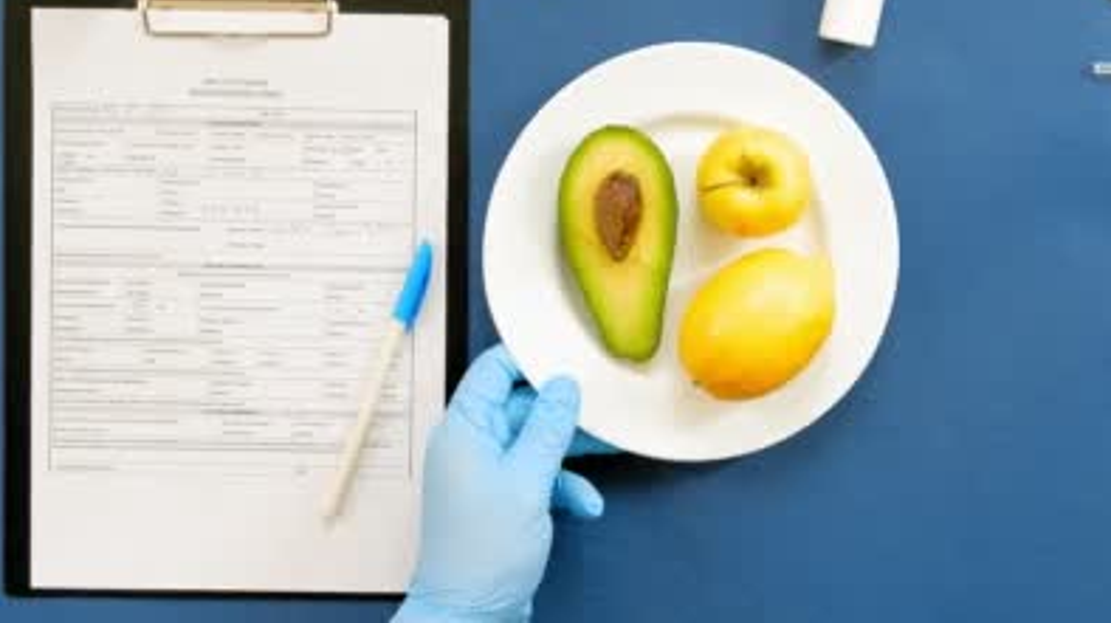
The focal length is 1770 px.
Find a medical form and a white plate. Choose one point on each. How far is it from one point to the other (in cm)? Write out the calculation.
Medical form: at (229, 297), depth ≈ 88.8 cm
White plate: at (700, 249), depth ≈ 87.4 cm
Offset across the image ≈ 23.9 cm
Depth offset = 88.8 − 87.4 = 1.4 cm
Total distance = √(offset across the image² + depth offset²) = √(23.9² + 1.4²) = 23.9 cm
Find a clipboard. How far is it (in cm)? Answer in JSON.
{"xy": [21, 193], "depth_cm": 88.7}
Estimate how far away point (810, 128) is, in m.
0.866
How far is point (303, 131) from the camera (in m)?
0.887
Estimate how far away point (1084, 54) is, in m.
0.901
